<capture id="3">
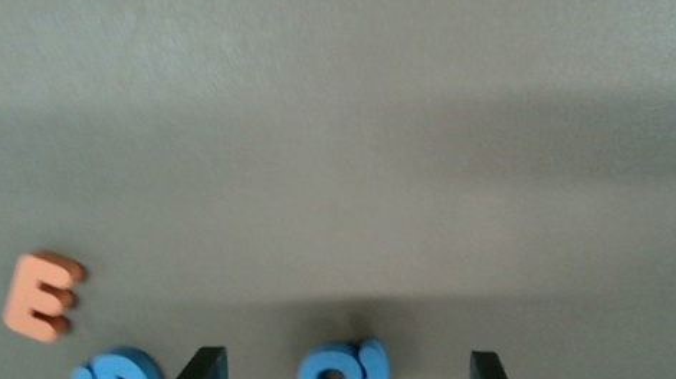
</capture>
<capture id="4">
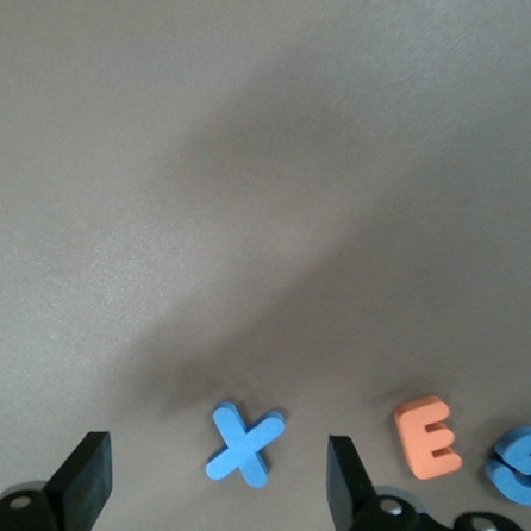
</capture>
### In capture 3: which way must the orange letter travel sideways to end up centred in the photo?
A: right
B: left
A

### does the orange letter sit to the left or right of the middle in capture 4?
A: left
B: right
B

